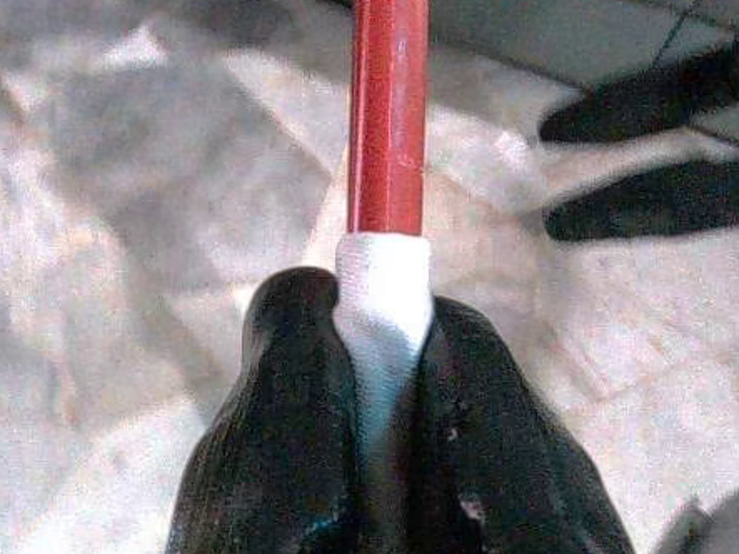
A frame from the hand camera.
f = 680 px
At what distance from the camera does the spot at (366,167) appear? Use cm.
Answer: 8.5 cm
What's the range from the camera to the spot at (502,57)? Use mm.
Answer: 1120 mm
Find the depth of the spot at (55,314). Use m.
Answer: 0.849 m
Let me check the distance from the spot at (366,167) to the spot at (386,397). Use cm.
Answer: 2.9 cm
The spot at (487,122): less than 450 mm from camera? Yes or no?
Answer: no
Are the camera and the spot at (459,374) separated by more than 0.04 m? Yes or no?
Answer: yes
